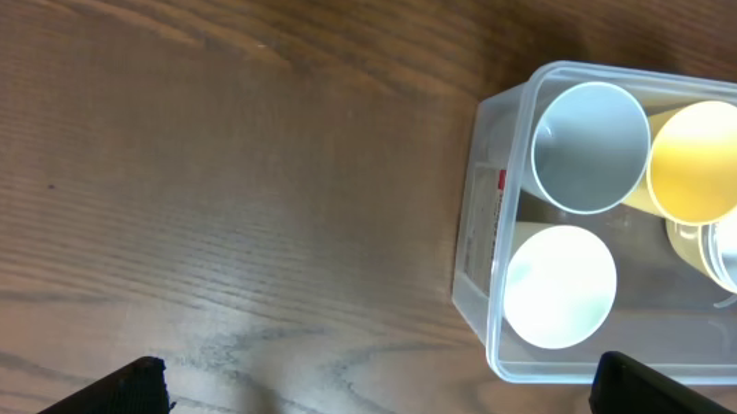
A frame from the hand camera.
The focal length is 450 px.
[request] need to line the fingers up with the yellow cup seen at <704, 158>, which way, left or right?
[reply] right
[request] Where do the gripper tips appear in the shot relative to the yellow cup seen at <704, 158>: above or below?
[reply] below
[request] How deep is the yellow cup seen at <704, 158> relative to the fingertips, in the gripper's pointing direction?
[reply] approximately 8.2 inches
